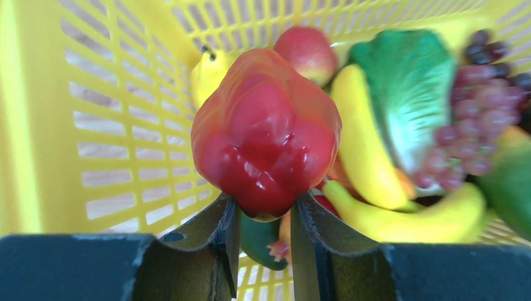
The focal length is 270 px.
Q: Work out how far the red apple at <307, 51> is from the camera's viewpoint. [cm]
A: 26.7 centimetres.
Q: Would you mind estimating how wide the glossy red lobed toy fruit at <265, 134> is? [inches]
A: 2.6 inches.
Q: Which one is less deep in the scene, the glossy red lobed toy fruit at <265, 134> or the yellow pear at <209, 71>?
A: The glossy red lobed toy fruit.
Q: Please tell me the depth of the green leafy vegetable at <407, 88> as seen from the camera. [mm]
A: 254 millimetres.
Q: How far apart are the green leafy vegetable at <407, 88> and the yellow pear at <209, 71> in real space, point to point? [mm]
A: 189 millimetres.
